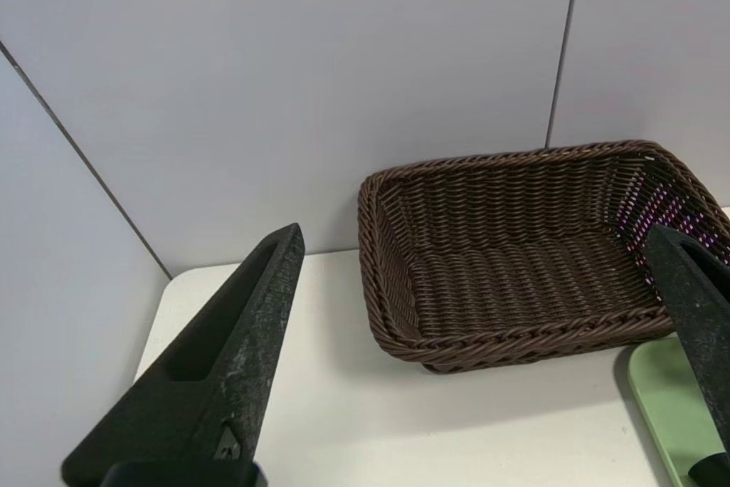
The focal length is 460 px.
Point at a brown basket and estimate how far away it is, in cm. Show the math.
Location: (509, 280)
Endpoints: (547, 150), (573, 353)
Span in pixels = sqrt((573 - 547)^2 + (353 - 150)^2) = 205 px
Physical span: about 18.7 cm
Distance = focal length * physical span / span in pixels = 460 * 18.7 / 205 = 42.0 cm
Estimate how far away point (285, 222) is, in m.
0.462
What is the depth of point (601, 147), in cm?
43.9
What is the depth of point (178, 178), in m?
0.407
